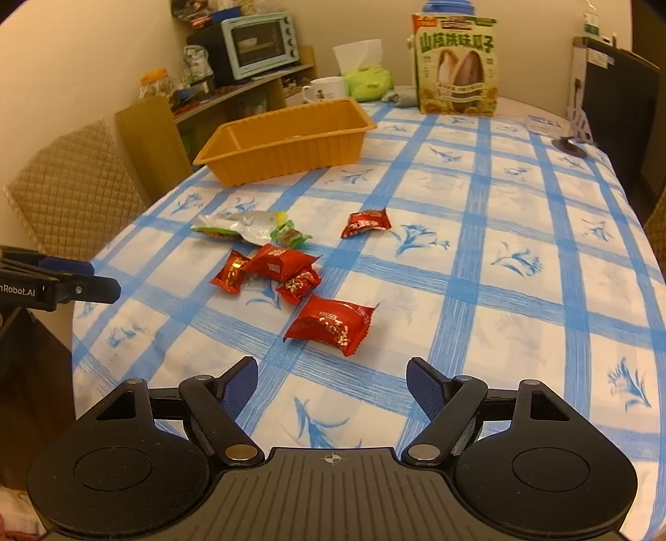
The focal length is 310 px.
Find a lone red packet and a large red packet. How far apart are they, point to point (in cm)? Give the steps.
Lone red packet: at (366, 221), depth ≈ 32.4 cm
Large red packet: at (330, 323), depth ≈ 22.3 cm
Difference in the image plane ≈ 10.3 cm
Depth difference = 32.4 − 22.3 = 10.1 cm
Straight-line distance = √(difference in the image plane² + depth difference²) = √(10.3² + 10.1²) = 14.4 cm
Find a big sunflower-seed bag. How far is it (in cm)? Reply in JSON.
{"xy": [456, 67], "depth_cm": 51.2}
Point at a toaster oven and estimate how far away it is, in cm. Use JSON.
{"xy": [260, 42], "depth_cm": 105.0}
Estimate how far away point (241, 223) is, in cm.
34.9
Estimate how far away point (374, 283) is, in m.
0.282
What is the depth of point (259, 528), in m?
0.037
